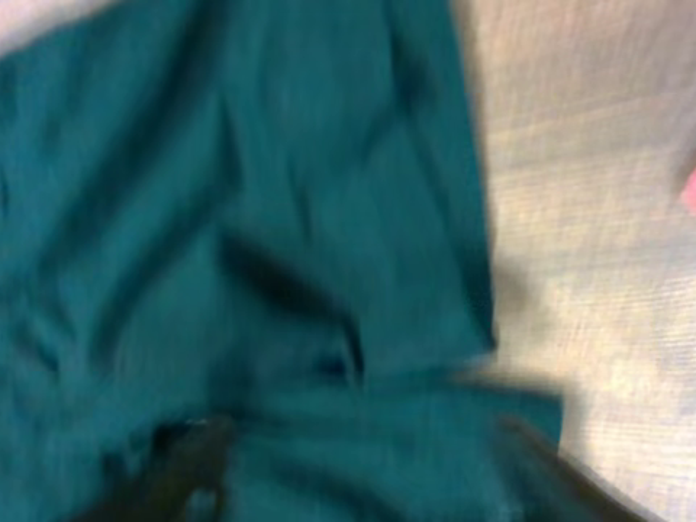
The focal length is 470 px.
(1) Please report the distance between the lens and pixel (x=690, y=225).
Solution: Estimated at 172 millimetres.
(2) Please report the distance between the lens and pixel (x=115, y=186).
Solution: Estimated at 304 millimetres.
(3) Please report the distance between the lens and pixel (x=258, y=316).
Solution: Estimated at 251 millimetres.
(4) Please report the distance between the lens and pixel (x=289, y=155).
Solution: Estimated at 250 millimetres.
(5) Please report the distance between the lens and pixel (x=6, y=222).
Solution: Estimated at 351 millimetres.
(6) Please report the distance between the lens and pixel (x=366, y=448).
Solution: Estimated at 222 millimetres.
